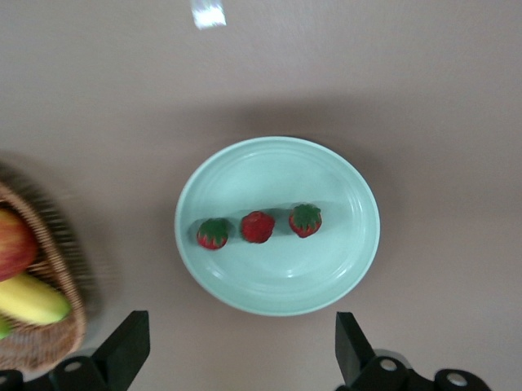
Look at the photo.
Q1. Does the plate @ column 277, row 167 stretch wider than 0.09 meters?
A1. yes

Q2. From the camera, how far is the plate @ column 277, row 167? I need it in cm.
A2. 29.8 centimeters

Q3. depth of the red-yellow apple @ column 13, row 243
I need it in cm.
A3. 29.9 centimeters

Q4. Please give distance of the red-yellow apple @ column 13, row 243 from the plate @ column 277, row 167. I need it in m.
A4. 0.262 meters

